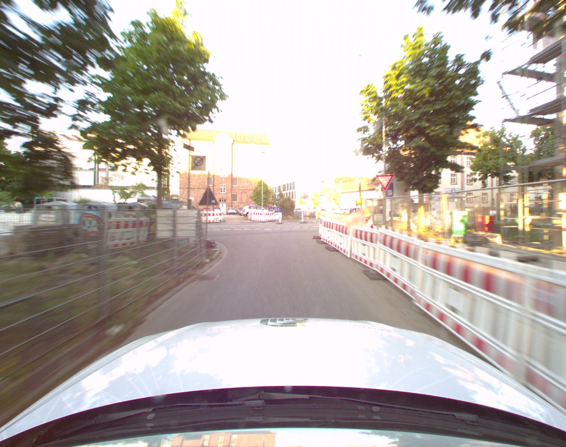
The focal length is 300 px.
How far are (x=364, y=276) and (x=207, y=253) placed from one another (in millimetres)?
5229

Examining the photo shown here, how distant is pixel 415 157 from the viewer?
13.0m

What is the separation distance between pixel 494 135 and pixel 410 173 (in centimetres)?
3155

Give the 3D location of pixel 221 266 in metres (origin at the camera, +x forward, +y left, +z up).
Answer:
(8.61, 1.77, -1.21)

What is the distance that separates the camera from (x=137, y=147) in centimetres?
854

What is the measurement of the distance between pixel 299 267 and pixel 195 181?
6548 cm

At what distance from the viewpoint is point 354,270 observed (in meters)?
7.97

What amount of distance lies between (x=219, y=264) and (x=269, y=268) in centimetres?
173

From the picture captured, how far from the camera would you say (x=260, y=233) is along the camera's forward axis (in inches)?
711

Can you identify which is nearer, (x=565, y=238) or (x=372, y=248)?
(x=372, y=248)

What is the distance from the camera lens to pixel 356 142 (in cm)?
1440

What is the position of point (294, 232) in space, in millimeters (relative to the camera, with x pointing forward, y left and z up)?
(18792, -714, -549)

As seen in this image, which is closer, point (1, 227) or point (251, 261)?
point (1, 227)

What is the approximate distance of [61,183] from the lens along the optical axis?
4.74 meters

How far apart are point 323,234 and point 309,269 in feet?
17.9

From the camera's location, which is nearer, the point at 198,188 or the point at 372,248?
the point at 372,248

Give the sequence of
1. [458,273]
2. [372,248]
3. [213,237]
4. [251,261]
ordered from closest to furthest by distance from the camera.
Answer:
[458,273], [372,248], [251,261], [213,237]

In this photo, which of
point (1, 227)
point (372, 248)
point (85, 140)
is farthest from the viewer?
point (372, 248)

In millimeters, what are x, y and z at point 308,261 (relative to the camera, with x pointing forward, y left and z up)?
(9061, -765, -1126)

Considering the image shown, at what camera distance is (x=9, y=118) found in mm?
2575

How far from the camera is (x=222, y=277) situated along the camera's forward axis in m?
7.19

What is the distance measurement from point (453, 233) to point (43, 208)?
123 ft

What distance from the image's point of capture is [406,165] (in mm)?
13093
